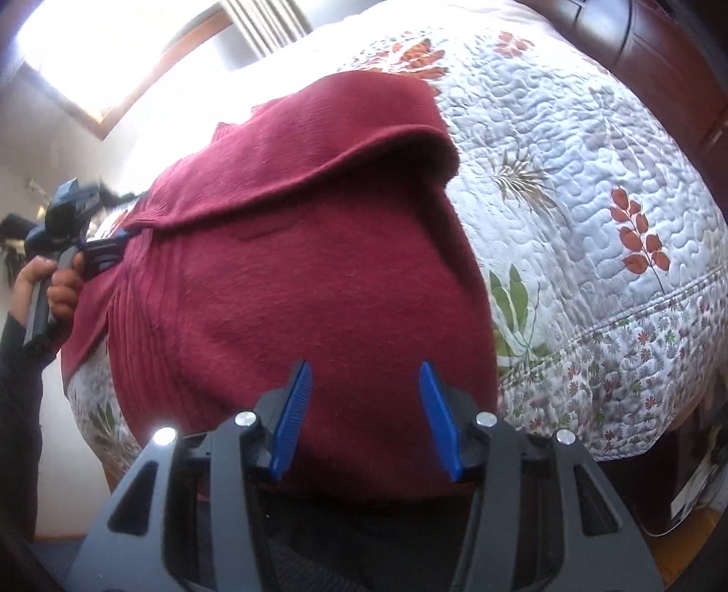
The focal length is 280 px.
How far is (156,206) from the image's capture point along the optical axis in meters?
0.248

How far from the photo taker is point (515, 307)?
21.8 centimetres

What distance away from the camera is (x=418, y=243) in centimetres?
19.1

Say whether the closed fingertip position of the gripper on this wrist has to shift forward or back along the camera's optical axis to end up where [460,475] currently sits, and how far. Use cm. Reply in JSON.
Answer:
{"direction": "back", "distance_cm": 6.9}

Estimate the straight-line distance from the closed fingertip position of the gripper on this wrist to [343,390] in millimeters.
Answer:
54

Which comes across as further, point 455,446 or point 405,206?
point 405,206

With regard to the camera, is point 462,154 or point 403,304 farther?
point 462,154

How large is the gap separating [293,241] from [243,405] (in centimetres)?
13.2

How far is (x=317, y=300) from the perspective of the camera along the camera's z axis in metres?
0.189

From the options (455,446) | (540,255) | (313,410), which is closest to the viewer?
(455,446)

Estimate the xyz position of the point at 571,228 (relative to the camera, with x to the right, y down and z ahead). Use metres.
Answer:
(0.217, -0.081, 0.222)

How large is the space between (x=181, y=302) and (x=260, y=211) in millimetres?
108

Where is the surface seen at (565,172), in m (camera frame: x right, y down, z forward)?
(0.224, -0.148, 0.220)

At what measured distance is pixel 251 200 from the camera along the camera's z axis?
0.204 metres

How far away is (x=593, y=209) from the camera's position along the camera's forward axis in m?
0.201

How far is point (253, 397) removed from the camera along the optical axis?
186 millimetres

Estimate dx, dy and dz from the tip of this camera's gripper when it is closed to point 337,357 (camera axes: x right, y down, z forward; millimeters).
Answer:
(-19, -2, 51)

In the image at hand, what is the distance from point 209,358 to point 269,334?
6.0 centimetres

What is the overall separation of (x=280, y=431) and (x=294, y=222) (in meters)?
0.167

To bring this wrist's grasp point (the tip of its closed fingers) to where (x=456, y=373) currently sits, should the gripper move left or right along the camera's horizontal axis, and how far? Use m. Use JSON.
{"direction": "right", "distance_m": 0.060}

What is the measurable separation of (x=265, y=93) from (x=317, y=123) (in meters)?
0.750

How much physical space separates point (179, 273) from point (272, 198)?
0.113 meters

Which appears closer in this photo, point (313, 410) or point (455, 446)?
point (455, 446)

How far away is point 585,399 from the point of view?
0.201 m

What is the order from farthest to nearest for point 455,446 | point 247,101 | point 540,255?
1. point 247,101
2. point 540,255
3. point 455,446

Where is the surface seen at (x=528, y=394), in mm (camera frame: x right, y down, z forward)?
(147, 80, 207)

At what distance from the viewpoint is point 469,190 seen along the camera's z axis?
0.250m
